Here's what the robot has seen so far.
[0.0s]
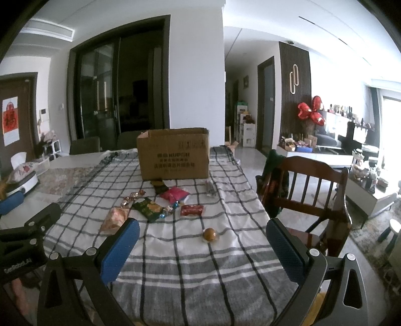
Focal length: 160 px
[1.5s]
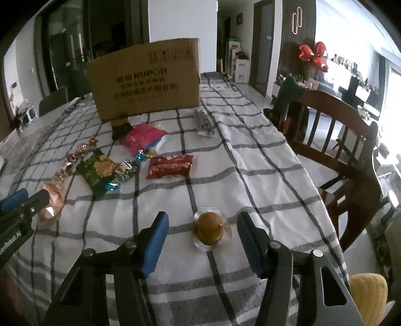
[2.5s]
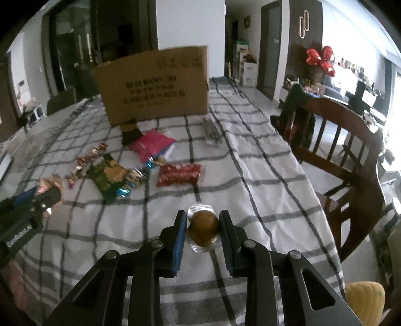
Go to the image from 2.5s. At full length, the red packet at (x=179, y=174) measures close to 4.9 cm.
